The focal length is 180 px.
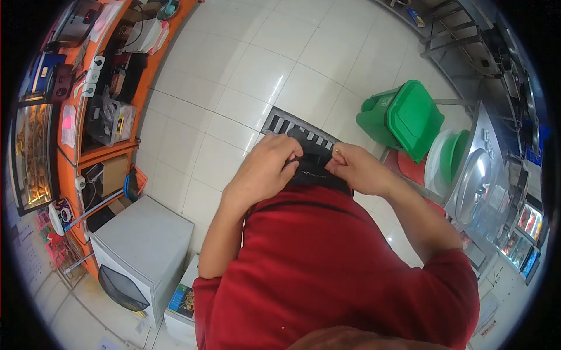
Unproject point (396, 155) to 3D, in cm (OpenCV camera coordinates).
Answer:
(90.3, -19.2, 117.9)

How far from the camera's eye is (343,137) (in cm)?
130.0

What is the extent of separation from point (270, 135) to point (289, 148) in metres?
0.06

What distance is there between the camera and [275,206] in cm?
32.7

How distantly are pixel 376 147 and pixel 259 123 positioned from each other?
3.089ft

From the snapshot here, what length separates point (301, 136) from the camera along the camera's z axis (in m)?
1.27

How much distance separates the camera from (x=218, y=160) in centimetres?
136.7

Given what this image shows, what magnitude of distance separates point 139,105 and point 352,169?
1.64m

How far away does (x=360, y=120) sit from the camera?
1213mm

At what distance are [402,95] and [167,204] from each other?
78.23 inches

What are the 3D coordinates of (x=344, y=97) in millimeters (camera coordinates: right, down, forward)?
(489, -636, 1218)

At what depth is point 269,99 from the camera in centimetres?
122.7

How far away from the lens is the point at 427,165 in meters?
0.81

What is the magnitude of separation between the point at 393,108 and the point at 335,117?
0.58 meters

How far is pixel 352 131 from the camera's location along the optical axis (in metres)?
1.28

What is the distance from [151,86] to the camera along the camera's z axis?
43.65 inches

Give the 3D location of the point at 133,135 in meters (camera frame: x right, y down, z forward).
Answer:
(-1.277, -0.388, 1.134)
